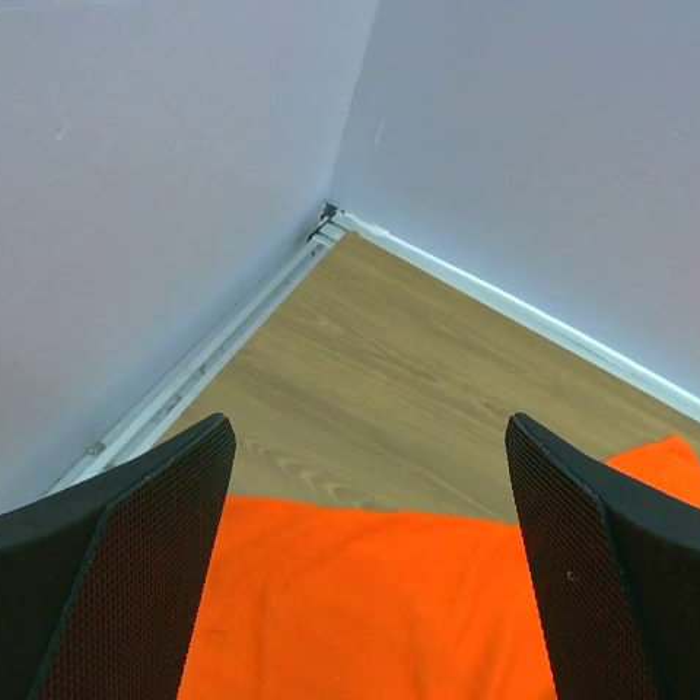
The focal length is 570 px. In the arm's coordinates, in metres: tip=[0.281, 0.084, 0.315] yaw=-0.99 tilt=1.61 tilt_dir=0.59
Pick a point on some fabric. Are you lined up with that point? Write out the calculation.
Fabric: pixel (330, 604)
Where the gripper would land, going straight down: (239, 680)
Gap right in the image ≈ 0.057 m
Gap up in the image ≈ 0.054 m
Image right, in the arm's axes = (cos(yaw), sin(yaw)) = (cos(-0.99), sin(-0.99)) = (0.549, -0.836)
Image up, in the arm's axes = (-sin(yaw), cos(yaw)) = (0.836, 0.549)
Move = gap right × image right + gap up × image up = 0.057 × (0.549, -0.836) + 0.054 × (0.836, 0.549) = (0.076, -0.018) m
Goal = tip + move = (0.281, 0.084) + (0.076, -0.018) = (0.357, 0.066) m
Distance to move = √(0.076² + (-0.018)²) = 0.078 m
Lined up (within 0.02 m)? 0.078 ≥ 0.02, so no
